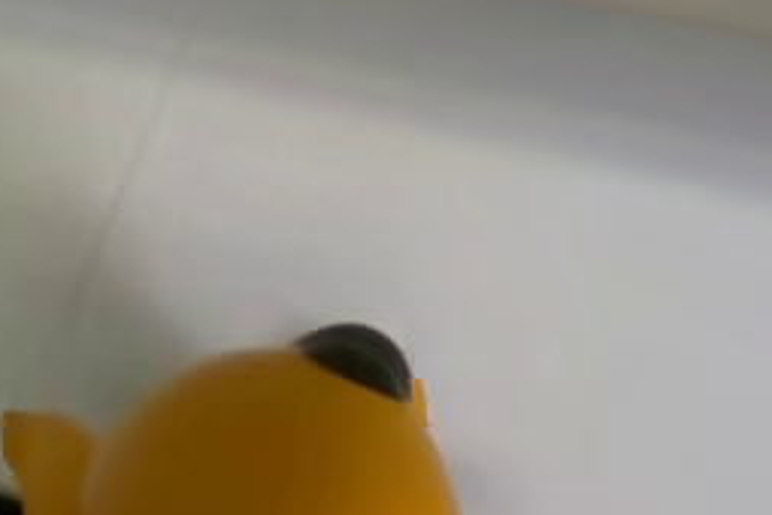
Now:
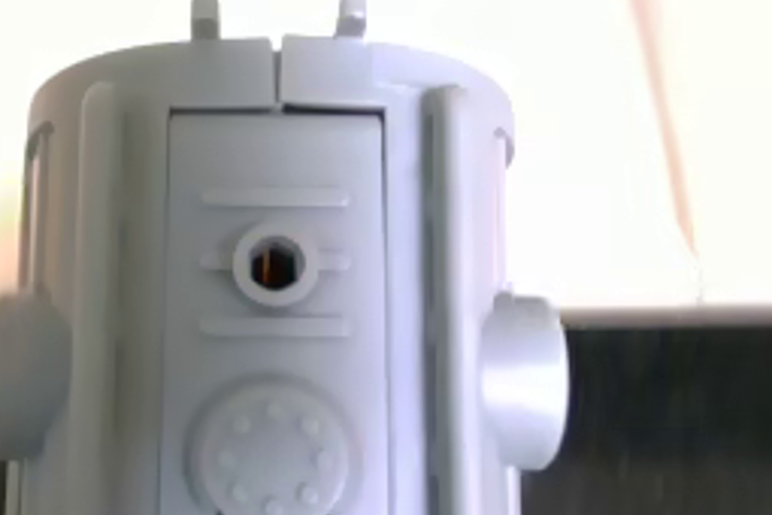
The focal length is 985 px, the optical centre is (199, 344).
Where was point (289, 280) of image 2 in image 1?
moved
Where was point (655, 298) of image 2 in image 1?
out of view
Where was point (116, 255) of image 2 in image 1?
moved
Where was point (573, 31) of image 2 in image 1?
out of view
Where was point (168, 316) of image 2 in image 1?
moved
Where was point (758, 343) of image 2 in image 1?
out of view
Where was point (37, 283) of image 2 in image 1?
moved
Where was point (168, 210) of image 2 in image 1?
moved
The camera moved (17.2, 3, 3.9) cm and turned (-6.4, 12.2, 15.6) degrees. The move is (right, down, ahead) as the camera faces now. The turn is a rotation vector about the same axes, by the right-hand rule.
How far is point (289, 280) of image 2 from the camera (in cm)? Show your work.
Same point in image 1: it moved, so can't triangulate
Estimated depth ≈ 7.7 cm
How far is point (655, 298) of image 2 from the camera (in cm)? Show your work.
Same point in image 1: out of view, so can't triangulate
Estimated depth ≈ 19.8 cm
